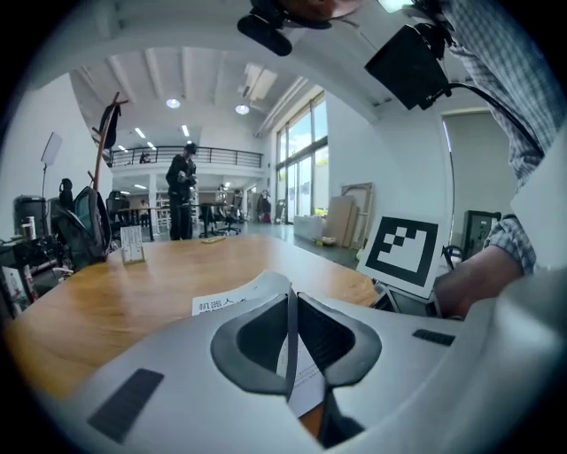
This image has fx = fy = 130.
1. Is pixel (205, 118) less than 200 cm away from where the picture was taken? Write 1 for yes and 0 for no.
0
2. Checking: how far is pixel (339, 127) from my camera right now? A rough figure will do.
about 250 cm
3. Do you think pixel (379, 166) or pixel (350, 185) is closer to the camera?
pixel (379, 166)
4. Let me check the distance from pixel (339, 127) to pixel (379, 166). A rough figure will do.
about 138 cm
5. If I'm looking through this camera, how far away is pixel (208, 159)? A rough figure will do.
about 462 cm
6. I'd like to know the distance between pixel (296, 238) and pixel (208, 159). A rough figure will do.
about 480 cm
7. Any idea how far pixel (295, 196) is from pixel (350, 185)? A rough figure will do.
about 222 cm
